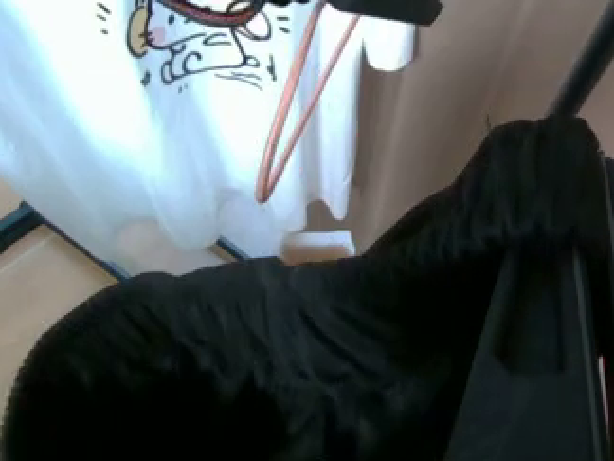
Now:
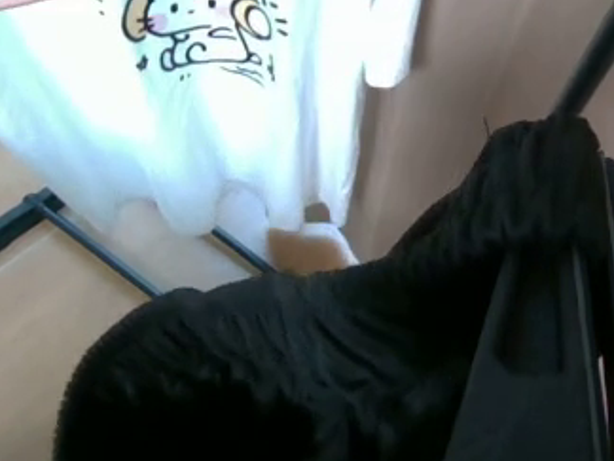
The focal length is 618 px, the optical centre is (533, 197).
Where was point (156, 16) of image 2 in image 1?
[155, 29]
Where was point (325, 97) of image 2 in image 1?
[322, 102]
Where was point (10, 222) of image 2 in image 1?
[6, 228]
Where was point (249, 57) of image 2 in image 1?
[245, 61]
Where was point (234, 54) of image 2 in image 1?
[229, 59]
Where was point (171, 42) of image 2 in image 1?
[169, 54]
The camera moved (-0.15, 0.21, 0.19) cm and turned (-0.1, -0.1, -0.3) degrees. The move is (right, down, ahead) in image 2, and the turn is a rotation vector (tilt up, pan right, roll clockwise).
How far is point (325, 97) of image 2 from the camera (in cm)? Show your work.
Same point in image 1: (322, 102)
Lens distortion: small
Corrected for the turn = (322, 102) rotated by (0.1, 0.1, 0.3) degrees = (324, 100)
Shift in y = 100 - 97 = 3 px, too small to triangulate
Estimated depth ≈ 74.5 cm
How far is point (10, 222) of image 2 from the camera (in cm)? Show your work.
Same point in image 1: (6, 228)
Lens distortion: too large to triangulate
Estimated depth ≈ 111.0 cm
